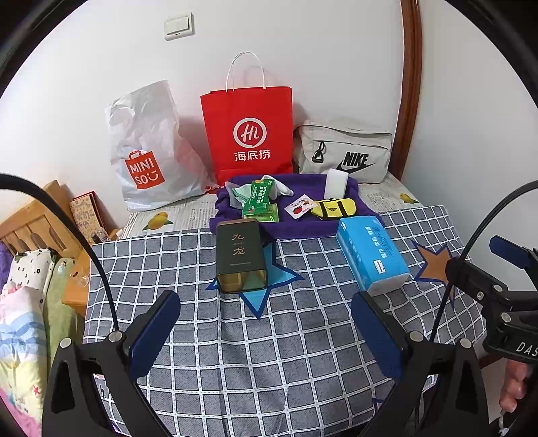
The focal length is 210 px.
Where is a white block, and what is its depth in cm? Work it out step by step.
Location: (336, 183)
Edge pixels: (325, 183), (346, 186)
Apparent size = √((346 − 325)² + (186 − 183)²) = 21 px
True size ≈ 5.2 cm
Depth = focal length × true size ÷ apparent size = 210 × 5.2 ÷ 21 = 52.0 cm
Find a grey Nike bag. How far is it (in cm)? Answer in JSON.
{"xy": [346, 155], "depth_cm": 53.4}
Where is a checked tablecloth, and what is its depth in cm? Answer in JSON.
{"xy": [269, 336], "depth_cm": 28.4}
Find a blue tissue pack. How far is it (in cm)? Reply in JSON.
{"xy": [372, 255], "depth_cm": 31.8}
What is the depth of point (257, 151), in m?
0.524
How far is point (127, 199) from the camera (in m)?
0.491
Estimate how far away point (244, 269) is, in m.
0.306
